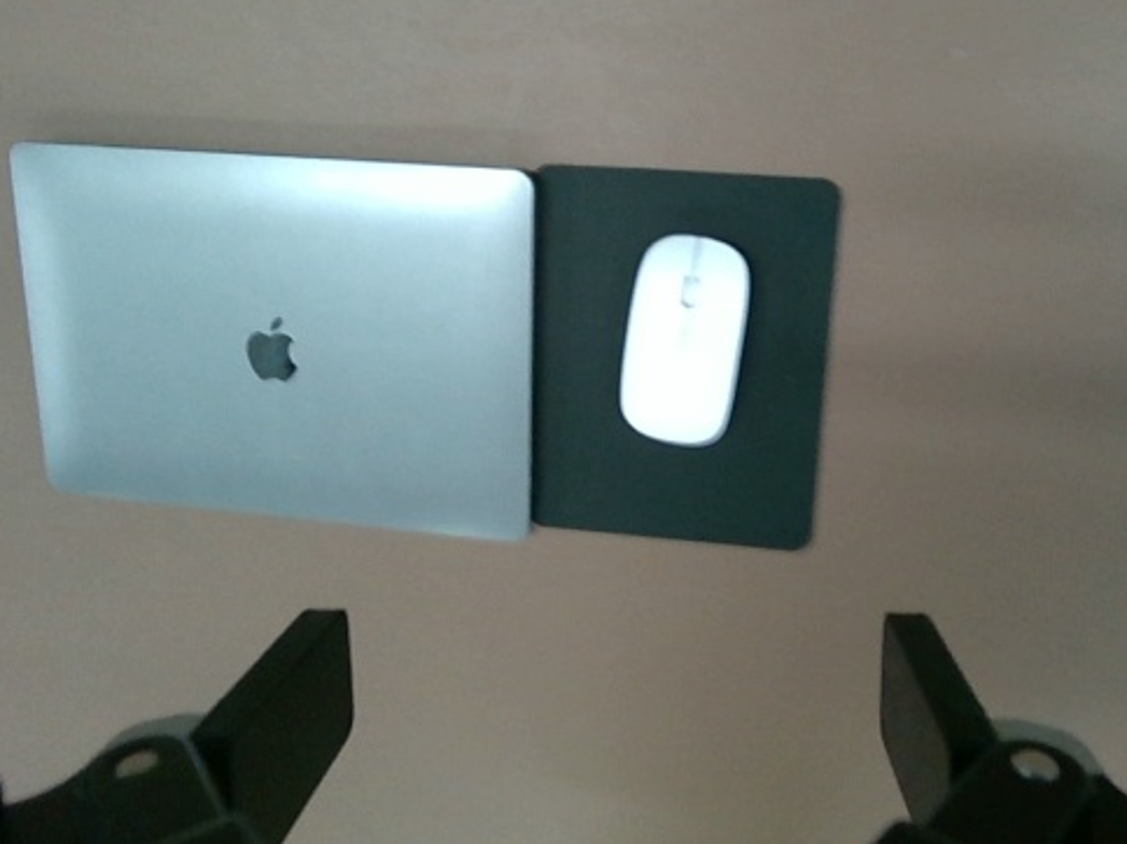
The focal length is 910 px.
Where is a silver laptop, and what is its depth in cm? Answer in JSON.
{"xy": [274, 332], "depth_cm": 50.8}
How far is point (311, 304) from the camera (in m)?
0.502
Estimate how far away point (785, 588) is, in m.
0.517
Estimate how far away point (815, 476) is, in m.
0.499
